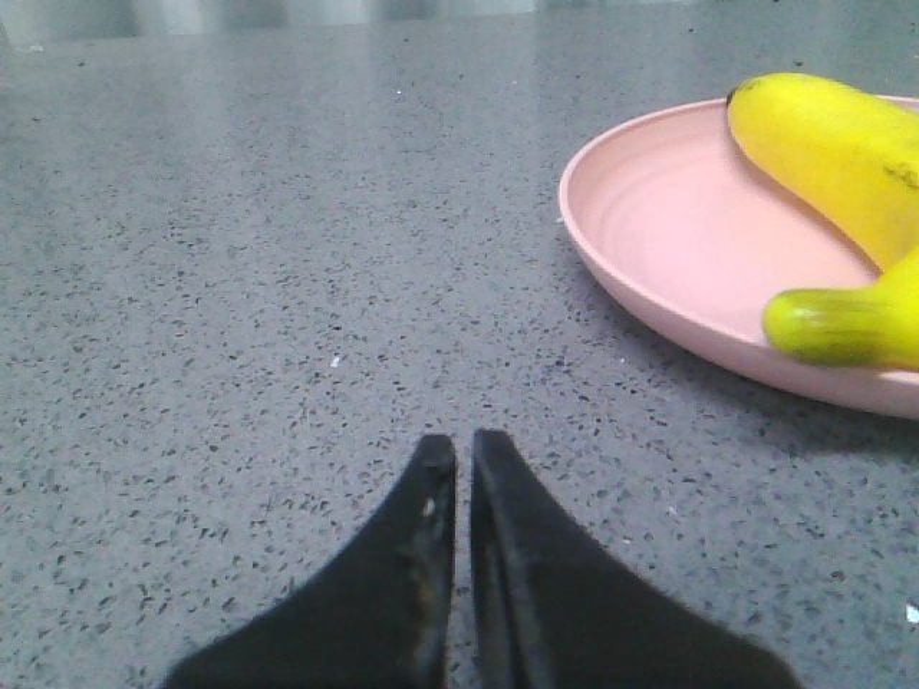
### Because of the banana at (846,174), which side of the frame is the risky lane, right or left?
Right.

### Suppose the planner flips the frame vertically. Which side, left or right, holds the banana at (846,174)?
Right.

